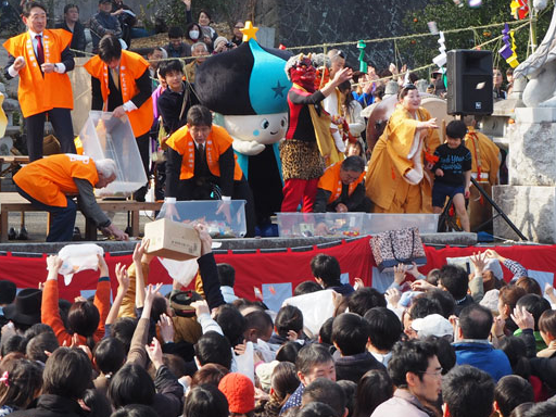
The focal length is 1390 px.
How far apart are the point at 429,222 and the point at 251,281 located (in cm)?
221

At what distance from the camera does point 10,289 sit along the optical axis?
7966mm

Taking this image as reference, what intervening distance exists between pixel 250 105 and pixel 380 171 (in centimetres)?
139

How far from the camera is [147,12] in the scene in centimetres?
2434

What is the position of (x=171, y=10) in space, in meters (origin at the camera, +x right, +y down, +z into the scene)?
(-1.84, -3.41, 23.82)

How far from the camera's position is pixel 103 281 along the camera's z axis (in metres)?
9.03

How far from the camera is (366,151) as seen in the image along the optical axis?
13703 mm

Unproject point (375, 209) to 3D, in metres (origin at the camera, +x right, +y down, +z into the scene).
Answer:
(0.88, 0.00, 12.66)

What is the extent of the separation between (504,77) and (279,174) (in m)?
6.82

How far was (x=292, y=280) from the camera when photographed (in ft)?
35.5

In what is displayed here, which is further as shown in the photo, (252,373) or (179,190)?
(179,190)

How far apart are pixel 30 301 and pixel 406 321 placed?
2.04 m

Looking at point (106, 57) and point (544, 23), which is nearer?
point (106, 57)

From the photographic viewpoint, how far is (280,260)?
35.4 ft

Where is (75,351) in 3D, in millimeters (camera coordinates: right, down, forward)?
(-725, 512, 4966)

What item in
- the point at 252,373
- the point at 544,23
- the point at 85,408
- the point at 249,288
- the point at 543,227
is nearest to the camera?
the point at 85,408

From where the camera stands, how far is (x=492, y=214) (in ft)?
44.4

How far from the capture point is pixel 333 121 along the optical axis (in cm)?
1265

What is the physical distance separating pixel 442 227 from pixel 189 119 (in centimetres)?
293

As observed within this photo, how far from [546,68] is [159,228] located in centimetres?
666

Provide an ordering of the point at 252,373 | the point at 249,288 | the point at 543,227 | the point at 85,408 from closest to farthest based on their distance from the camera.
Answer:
the point at 85,408, the point at 252,373, the point at 249,288, the point at 543,227

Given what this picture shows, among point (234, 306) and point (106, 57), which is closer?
point (234, 306)

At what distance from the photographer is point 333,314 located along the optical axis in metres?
7.66
